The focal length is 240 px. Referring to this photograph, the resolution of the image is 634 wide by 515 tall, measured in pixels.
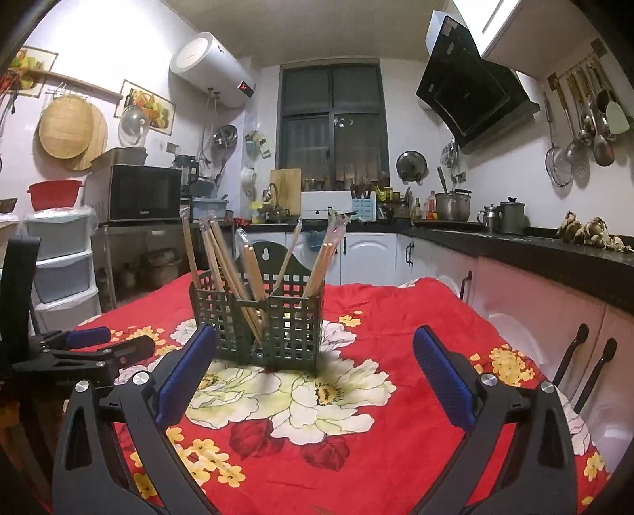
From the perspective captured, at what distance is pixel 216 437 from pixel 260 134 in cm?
254.6

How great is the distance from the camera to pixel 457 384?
6.7 centimetres

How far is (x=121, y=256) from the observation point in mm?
1131

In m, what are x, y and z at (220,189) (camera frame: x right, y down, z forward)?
(-0.885, -0.668, 2.106)

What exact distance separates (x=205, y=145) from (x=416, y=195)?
200.2 centimetres

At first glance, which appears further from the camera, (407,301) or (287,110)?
(287,110)

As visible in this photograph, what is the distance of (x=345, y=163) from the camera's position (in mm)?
2305

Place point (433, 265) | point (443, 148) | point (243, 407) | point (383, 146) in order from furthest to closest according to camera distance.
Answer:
1. point (383, 146)
2. point (443, 148)
3. point (433, 265)
4. point (243, 407)

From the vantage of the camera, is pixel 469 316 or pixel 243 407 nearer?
pixel 243 407

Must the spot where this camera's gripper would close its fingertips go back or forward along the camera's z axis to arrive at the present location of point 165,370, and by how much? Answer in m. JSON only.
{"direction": "back", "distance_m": 0.059}

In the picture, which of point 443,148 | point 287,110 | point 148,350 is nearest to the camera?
point 148,350

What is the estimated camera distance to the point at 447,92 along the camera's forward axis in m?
1.061

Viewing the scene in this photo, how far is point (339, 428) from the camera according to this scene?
190mm

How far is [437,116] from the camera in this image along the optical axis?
75.43 inches

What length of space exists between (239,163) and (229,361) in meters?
2.137

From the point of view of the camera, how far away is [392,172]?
2.115 m

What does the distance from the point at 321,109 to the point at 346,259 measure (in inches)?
67.55

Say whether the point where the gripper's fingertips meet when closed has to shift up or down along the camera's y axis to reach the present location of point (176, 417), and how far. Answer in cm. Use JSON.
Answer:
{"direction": "down", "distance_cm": 1.9}

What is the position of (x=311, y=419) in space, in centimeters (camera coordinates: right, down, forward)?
(-0.4, 15.7, 20.3)

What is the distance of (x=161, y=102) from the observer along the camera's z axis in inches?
48.99

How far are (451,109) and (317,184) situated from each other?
57.33 inches

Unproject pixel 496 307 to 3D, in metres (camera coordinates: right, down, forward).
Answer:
(0.369, 0.096, 0.388)

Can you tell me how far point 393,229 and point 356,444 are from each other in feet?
5.386

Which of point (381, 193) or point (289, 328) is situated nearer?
point (289, 328)

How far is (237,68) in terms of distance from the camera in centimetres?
149.1

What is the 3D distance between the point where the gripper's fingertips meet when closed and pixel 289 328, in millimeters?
167

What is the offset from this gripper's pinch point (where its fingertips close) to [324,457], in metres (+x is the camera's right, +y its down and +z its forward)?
(0.007, 0.129, 0.025)
